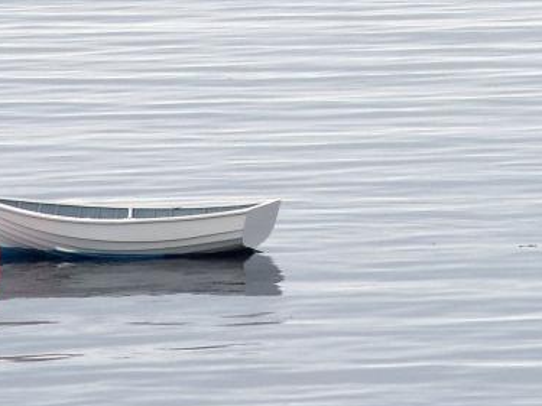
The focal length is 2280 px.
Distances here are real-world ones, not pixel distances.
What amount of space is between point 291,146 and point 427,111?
7.10 metres

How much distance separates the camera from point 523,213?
61.0m

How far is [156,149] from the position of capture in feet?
234

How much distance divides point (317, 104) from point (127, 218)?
22.0 m

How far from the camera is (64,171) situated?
68.4m

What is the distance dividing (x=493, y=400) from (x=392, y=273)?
11764 mm

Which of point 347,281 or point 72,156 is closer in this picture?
point 347,281

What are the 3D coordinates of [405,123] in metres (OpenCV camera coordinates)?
(4.40, -2.61, 74.83)

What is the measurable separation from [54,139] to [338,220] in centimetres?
1561

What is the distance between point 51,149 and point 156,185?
7.33m

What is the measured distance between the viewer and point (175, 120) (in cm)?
7652

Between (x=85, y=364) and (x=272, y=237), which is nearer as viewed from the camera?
(x=85, y=364)

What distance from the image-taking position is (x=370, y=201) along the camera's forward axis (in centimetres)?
6309

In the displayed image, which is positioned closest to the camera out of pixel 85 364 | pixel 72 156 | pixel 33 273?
pixel 85 364

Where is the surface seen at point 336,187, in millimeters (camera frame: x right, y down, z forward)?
(1859, -455, 65296)

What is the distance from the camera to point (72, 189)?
65484 millimetres

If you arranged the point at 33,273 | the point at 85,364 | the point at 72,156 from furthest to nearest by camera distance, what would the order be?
the point at 72,156 → the point at 33,273 → the point at 85,364

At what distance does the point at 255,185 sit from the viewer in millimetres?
65897

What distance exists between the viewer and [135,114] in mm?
77862

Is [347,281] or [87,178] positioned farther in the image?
[87,178]

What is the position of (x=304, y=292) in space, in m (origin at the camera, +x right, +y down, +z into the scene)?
(0.78, 2.10, 53.48)

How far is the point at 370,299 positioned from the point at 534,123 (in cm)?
2307

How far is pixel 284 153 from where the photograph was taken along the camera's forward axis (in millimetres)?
70391
